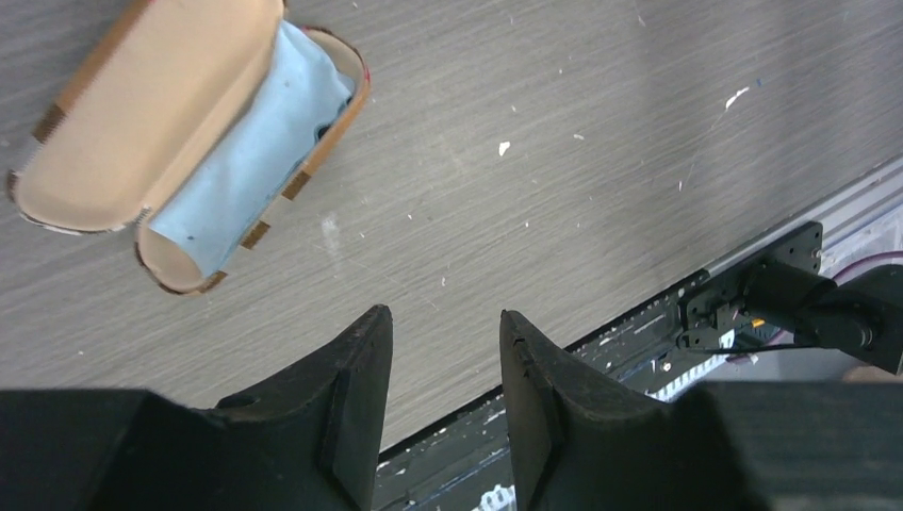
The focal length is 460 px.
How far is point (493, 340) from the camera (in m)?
0.38
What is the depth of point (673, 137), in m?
0.39
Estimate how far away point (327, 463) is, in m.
0.07
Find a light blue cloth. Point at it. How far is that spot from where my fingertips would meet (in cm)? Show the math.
Where the fingertips would meet: at (443, 313), depth ≈ 14.9 cm
Light blue cloth: at (224, 197), depth ≈ 24.5 cm
Ahead = object depth − fingertip depth = 24.5 − 14.9 = 9.6 cm
Right of the fingertips ≈ -11.9 cm
Down from the fingertips ≈ -5.1 cm
Distance = √(ahead² + right² + down²) = √(9.6² + (-11.9)² + (-5.1)²) = 16.1 cm
